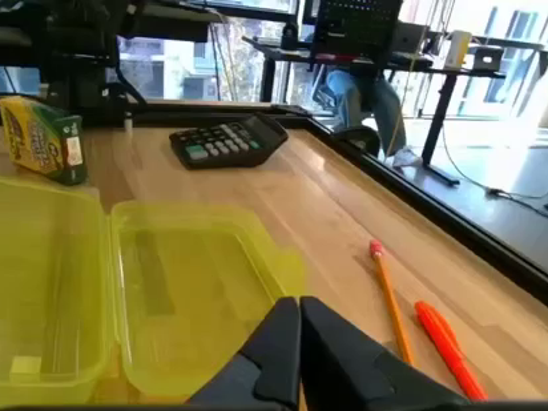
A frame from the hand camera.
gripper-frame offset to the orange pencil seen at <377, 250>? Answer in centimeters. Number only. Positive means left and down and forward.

(-10.3, 10.1, 29.6)

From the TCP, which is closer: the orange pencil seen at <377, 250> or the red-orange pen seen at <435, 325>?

red-orange pen

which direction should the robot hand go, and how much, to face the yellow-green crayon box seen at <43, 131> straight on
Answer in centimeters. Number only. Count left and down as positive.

(24.3, -0.5)

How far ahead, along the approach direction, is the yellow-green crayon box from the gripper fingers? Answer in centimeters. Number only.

37.4

